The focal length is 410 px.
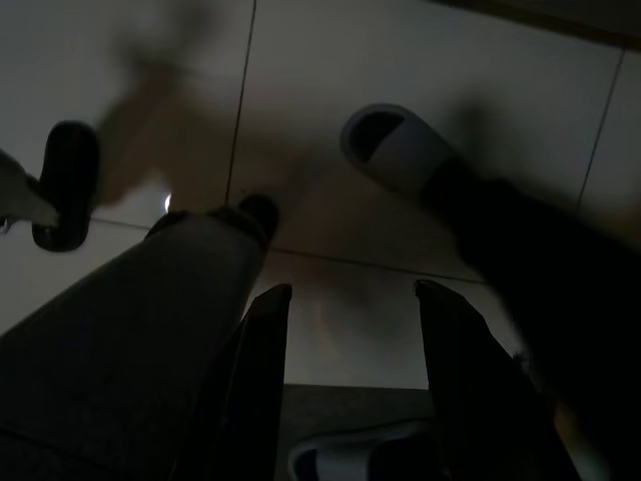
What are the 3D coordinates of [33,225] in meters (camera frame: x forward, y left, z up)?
(0.554, 0.396, 0.009)

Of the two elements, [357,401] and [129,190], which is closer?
[129,190]

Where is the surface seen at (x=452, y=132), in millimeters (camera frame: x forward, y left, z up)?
(613, -199, 152)

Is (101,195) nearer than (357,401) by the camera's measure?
Yes

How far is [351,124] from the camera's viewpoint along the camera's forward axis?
1.941 ft

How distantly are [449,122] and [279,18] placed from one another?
28.8 cm

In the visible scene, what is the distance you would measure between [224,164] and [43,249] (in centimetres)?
28.8

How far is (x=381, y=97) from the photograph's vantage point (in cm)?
59.0

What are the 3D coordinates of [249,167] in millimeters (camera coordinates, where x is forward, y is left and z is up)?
(601, 106, 97)

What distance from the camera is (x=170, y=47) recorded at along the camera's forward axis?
56.5 cm

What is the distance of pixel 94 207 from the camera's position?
1.942 feet

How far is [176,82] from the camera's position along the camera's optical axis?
575mm

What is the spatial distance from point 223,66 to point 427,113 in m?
0.305

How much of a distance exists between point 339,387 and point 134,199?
1.496ft

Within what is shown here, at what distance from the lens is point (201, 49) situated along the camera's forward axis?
567 millimetres

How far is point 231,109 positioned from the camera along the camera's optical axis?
1.928 ft

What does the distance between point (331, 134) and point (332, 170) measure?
0.053 m

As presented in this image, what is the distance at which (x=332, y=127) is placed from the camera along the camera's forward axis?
0.601m

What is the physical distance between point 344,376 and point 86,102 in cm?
56.6

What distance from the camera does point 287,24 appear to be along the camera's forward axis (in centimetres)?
56.3
